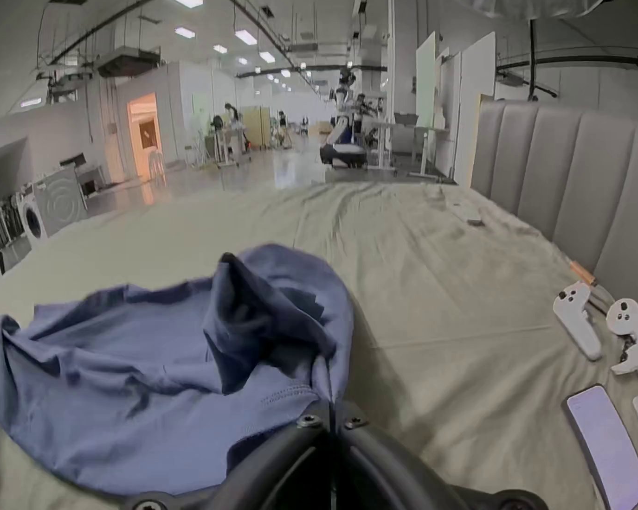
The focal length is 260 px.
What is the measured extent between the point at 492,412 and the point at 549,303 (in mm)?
249

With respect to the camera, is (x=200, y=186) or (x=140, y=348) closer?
(x=140, y=348)

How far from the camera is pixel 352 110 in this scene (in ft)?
11.79

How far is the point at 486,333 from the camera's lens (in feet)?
0.88

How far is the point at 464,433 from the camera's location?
0.17 meters

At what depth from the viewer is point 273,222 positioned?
616 millimetres

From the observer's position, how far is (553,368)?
0.666ft

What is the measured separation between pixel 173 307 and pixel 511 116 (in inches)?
37.64

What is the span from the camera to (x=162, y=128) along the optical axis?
579.0 cm

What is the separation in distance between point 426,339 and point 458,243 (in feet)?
0.94

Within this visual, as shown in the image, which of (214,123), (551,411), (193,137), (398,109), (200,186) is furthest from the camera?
(193,137)

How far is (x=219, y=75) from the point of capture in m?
5.90

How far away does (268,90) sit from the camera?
6.28m

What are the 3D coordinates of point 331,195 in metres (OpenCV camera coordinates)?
(0.036, -0.179, 0.785)

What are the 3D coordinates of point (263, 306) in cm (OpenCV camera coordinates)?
(-4.9, 4.4, 22.4)

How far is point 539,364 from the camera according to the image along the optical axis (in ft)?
0.70

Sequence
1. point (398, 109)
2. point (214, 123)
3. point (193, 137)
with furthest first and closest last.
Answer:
1. point (193, 137)
2. point (214, 123)
3. point (398, 109)

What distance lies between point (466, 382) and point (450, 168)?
3561 millimetres

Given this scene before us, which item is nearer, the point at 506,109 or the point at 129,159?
the point at 506,109

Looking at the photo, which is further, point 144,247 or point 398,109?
point 398,109

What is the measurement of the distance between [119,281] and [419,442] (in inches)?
21.66

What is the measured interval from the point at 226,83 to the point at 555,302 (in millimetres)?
8051

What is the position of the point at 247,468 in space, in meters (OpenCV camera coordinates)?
(-0.021, 0.058, 0.055)
